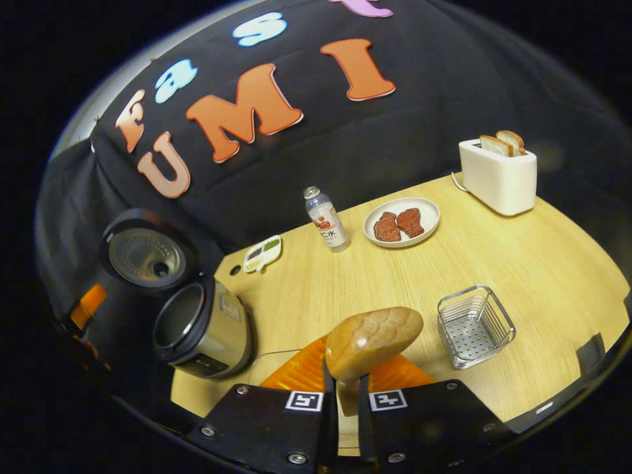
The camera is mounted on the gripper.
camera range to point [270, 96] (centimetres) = 50.0
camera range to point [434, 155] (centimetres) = 58.4
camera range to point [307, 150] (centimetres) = 62.0
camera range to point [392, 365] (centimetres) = 8.9
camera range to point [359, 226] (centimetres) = 60.5
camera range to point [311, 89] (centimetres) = 48.4
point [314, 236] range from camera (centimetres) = 67.7
